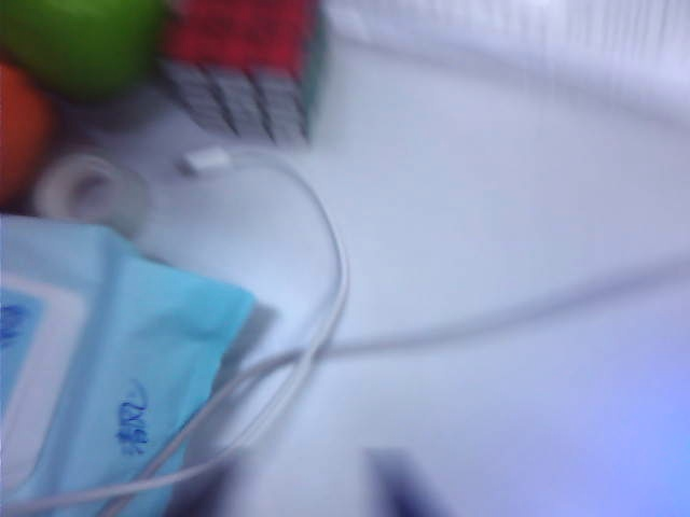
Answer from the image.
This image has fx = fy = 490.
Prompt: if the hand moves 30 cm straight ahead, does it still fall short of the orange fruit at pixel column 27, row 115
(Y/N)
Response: N

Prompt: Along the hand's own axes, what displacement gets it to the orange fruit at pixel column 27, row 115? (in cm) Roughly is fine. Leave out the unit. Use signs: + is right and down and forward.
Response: [-13, -3, 15]

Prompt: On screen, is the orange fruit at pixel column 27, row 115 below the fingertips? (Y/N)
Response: N

